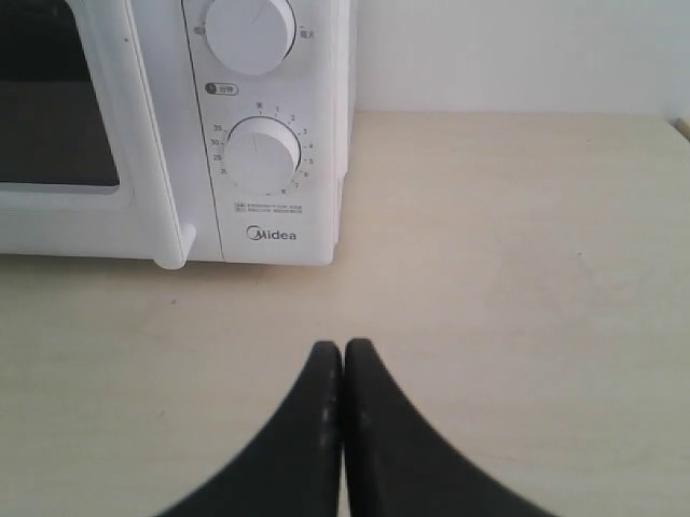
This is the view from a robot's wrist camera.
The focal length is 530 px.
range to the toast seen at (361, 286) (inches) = no toast in view
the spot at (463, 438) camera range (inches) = 11.9
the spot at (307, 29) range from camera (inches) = 11.5
